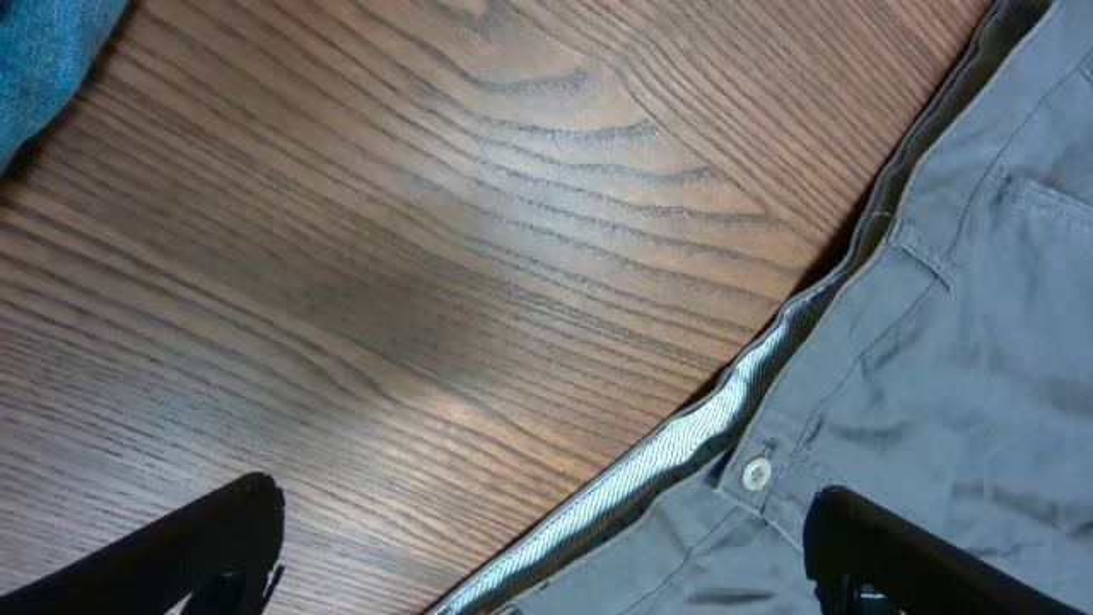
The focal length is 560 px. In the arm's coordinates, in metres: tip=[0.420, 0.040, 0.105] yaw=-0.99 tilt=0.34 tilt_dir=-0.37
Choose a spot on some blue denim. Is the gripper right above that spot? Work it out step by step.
Blue denim: at (55, 31)
Going straight down, the gripper lands at: (457, 324)
Offset right in the image ≈ -0.095 m
Offset up in the image ≈ 0.086 m
Image right, in the arm's axes = (cos(yaw), sin(yaw)) = (cos(-0.99), sin(-0.99)) = (0.549, -0.836)
Image up, in the arm's axes = (-sin(yaw), cos(yaw)) = (0.836, 0.549)
Move = offset right × image right + offset up × image up = -0.095 × (0.549, -0.836) + 0.086 × (0.836, 0.549) = (0.020, 0.127) m
New position = tip + move = (0.420, 0.040) + (0.020, 0.127) = (0.440, 0.167) m
Distance to move = √(0.020² + 0.127²) = 0.129 m
Lined up (within 0.02 m)? 0.129 ≥ 0.02, so no
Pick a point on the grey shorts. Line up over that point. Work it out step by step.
Grey shorts: at (905, 393)
Going straight down, the gripper lands at: (457, 324)
Offset right in the image ≈ 0.218 m
Offset up in the image ≈ -0.051 m
Image right, in the arm's axes = (cos(yaw), sin(yaw)) = (cos(-0.99), sin(-0.99)) = (0.549, -0.836)
Image up, in the arm's axes = (-sin(yaw), cos(yaw)) = (0.836, 0.549)
Move = offset right × image right + offset up × image up = 0.218 × (0.549, -0.836) + (-0.051) × (0.836, 0.549) = (0.077, -0.210) m
New position = tip + move = (0.420, 0.040) + (0.077, -0.210) = (0.497, -0.170) m
Distance to move = √(0.077² + (-0.210)²) = 0.224 m
Lined up already (within 0.02 m)? 0.224 ≥ 0.02, so no
